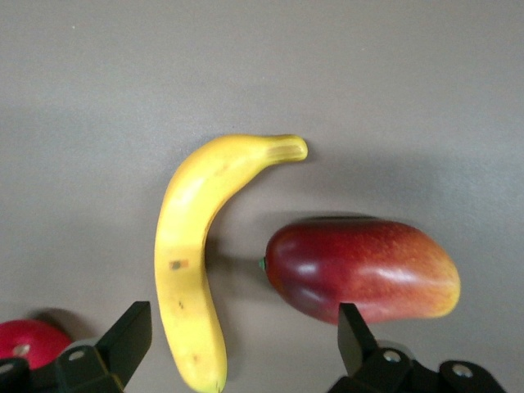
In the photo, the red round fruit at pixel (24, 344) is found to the left of the gripper.
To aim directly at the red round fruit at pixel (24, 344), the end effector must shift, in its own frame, down.
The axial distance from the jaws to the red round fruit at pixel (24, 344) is 3.8cm.
